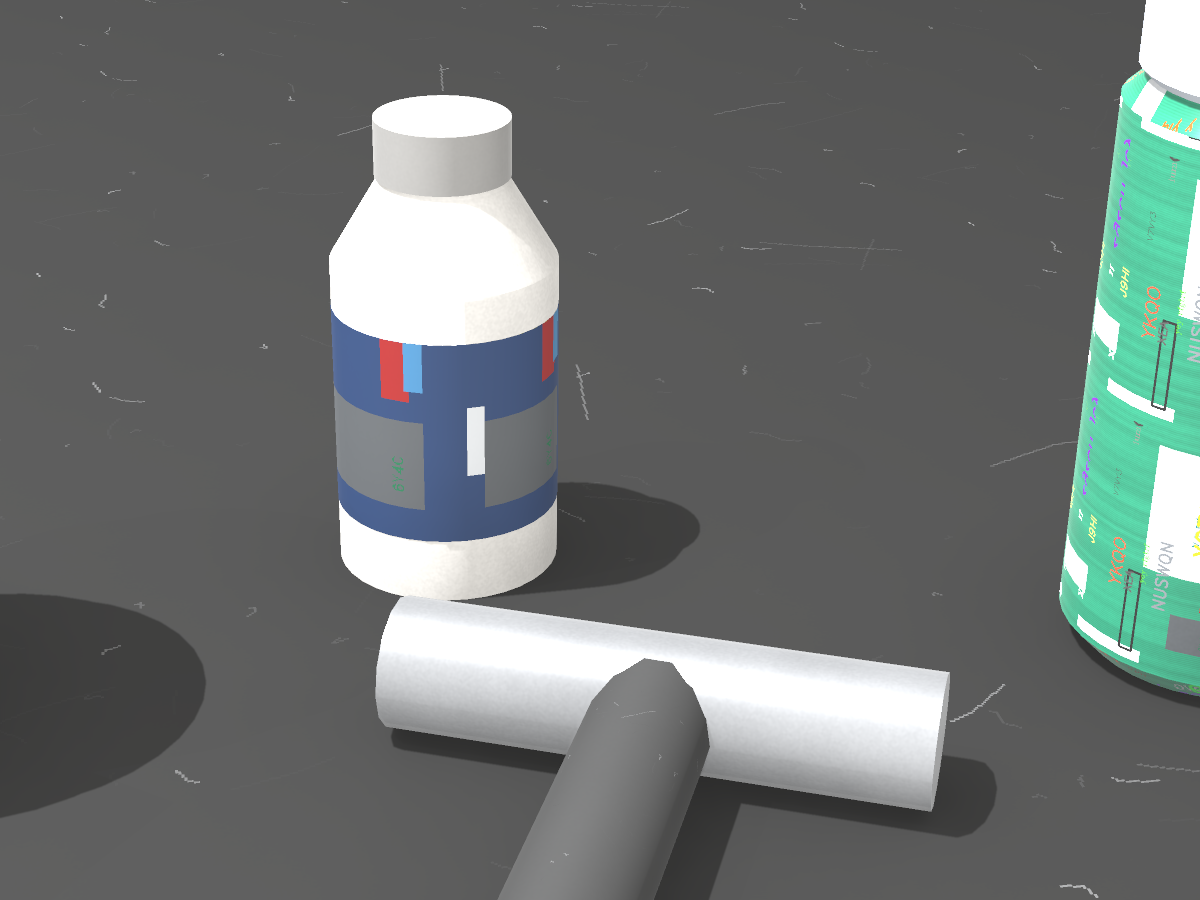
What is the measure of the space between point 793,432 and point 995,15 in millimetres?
438

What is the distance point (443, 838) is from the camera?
1.369ft

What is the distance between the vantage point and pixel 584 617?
492 mm

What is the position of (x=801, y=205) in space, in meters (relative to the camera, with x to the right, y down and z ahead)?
(0.067, -0.081, 0.736)

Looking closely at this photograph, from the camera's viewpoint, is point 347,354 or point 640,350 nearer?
point 347,354

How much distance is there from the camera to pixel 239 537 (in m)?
0.523

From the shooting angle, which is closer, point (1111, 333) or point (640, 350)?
point (1111, 333)

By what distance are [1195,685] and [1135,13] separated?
0.570 metres

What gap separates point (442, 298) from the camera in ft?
1.527

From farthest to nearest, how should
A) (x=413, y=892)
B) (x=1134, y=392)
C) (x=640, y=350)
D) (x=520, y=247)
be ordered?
1. (x=640, y=350)
2. (x=520, y=247)
3. (x=1134, y=392)
4. (x=413, y=892)

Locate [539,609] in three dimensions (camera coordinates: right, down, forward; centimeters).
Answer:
(-1.4, 3.6, 49.5)

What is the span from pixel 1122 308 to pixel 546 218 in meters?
0.307

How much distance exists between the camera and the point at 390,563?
1.629 feet

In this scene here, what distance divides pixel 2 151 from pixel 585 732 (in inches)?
17.55

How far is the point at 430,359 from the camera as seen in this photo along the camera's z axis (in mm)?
472

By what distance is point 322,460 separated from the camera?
0.560 metres

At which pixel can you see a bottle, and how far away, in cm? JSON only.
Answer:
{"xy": [445, 360], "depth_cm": 47.2}

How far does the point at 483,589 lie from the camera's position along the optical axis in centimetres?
49.8
